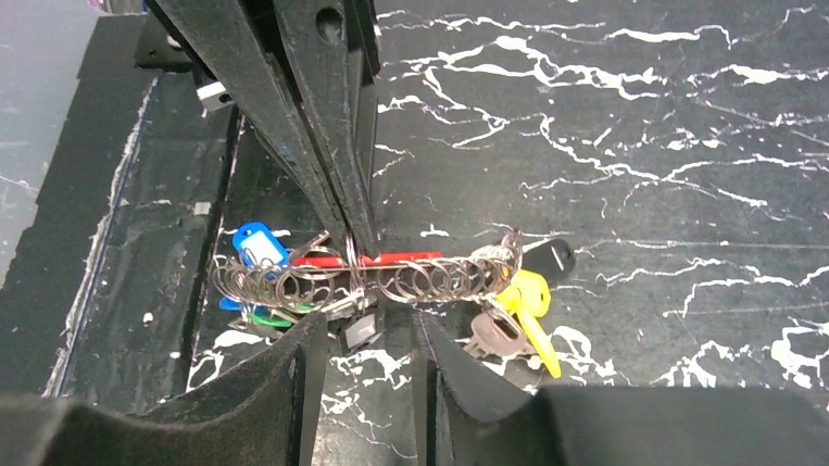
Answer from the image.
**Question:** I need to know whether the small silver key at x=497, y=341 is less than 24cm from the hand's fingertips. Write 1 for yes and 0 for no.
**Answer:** 1

